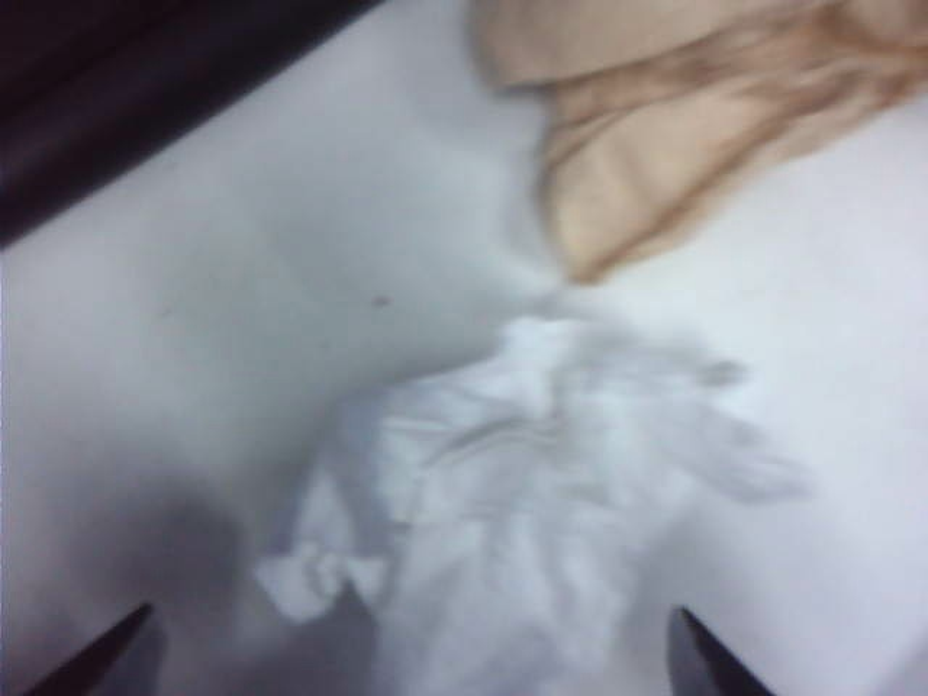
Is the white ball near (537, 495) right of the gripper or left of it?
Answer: right
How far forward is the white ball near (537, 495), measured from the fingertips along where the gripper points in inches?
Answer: about 1.5in
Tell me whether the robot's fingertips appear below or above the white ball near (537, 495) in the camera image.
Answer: below
